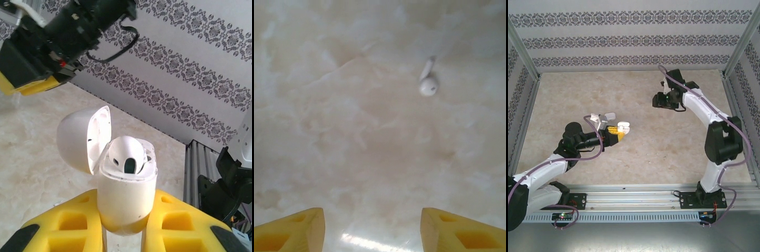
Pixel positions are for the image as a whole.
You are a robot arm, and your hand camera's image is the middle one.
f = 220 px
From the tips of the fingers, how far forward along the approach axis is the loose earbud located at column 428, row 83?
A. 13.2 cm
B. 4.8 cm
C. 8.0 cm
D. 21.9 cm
A
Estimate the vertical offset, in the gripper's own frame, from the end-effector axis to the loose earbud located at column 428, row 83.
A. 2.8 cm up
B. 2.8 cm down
A
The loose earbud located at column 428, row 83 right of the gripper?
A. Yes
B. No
A
